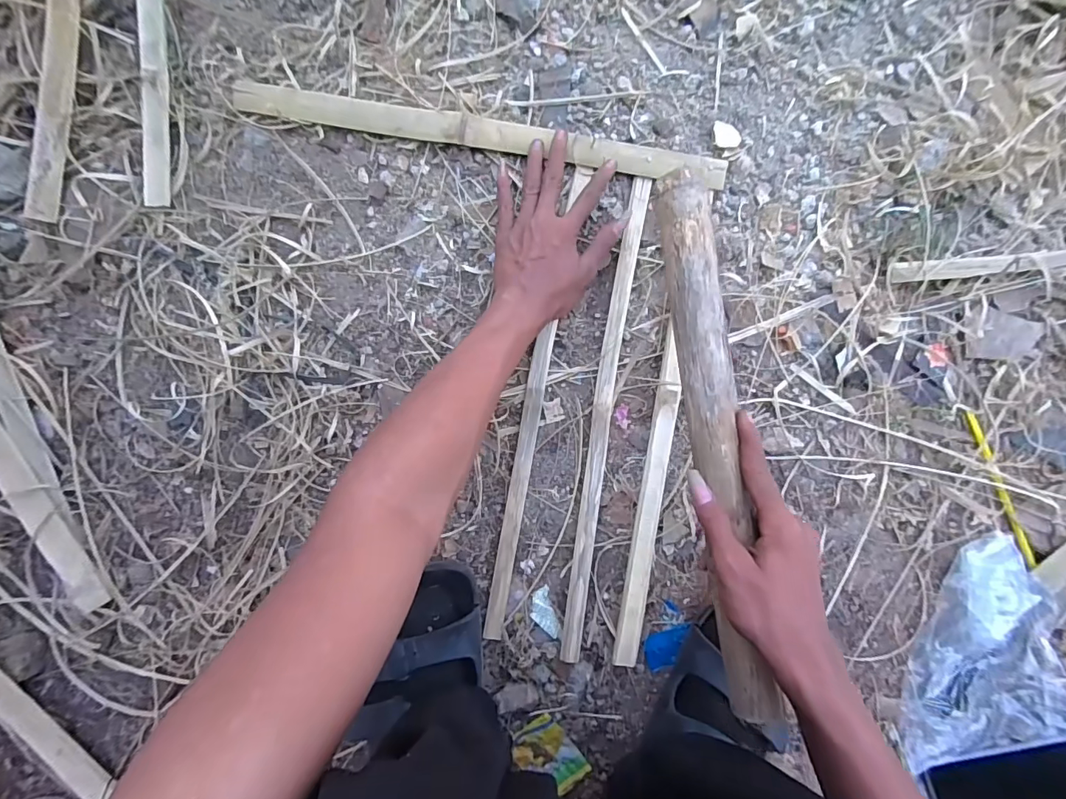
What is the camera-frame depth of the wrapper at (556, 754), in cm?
46.4
